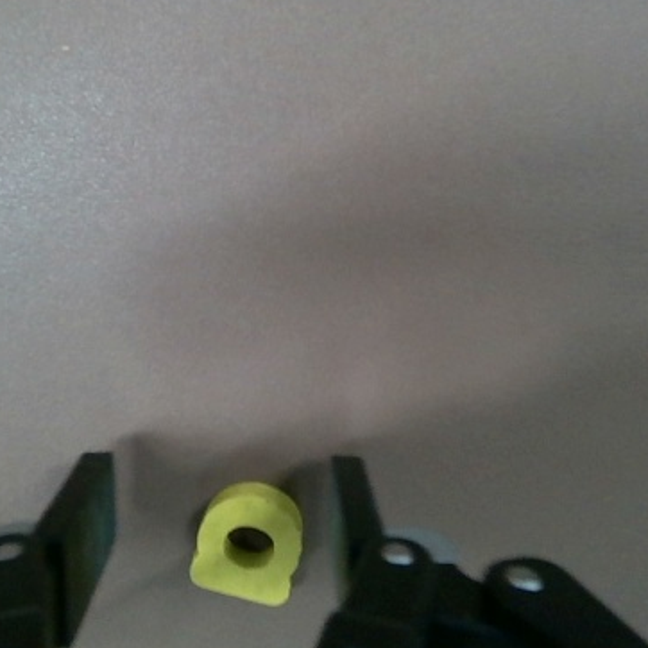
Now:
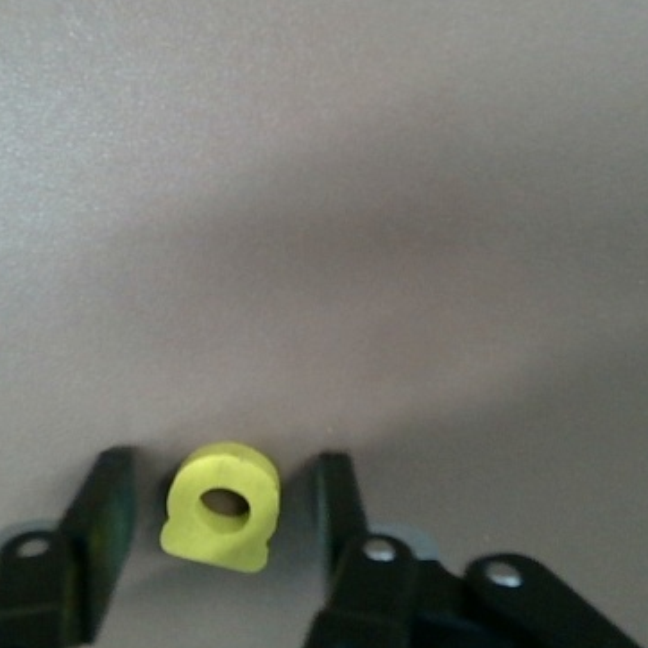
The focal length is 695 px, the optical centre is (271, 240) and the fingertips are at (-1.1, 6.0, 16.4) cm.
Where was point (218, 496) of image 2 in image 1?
[244, 534]
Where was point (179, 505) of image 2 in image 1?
[208, 543]
